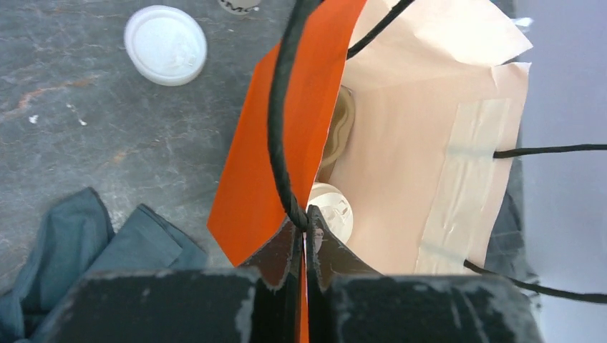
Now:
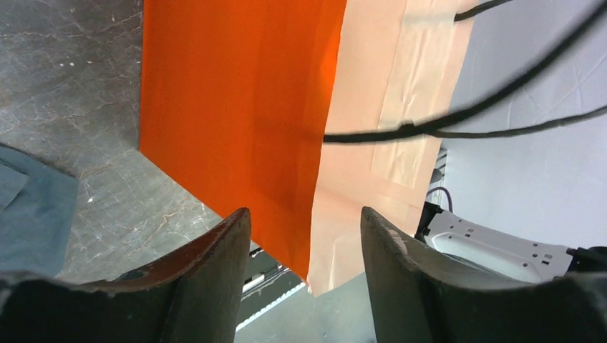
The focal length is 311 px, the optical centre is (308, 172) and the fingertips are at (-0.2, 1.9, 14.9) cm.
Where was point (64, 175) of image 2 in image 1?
[201, 251]
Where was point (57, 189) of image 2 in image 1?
[195, 261]
